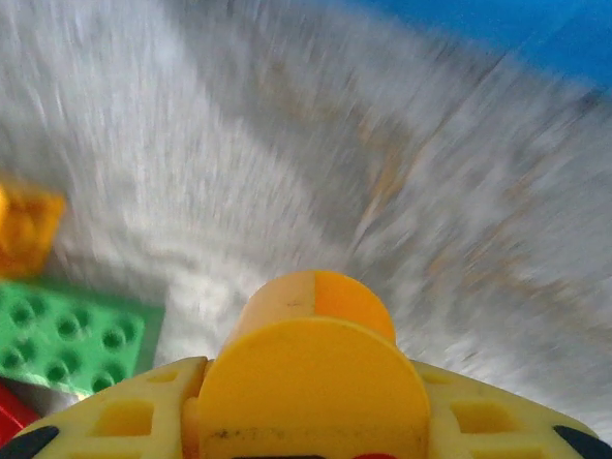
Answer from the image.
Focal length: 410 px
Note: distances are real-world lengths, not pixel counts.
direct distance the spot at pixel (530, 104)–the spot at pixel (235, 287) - 13cm
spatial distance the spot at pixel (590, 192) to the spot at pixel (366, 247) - 9cm
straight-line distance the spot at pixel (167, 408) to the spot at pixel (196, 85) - 12cm
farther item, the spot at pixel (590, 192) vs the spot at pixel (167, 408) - The spot at pixel (590, 192)
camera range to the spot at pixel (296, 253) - 15cm
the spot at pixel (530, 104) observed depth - 15cm
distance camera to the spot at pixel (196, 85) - 15cm
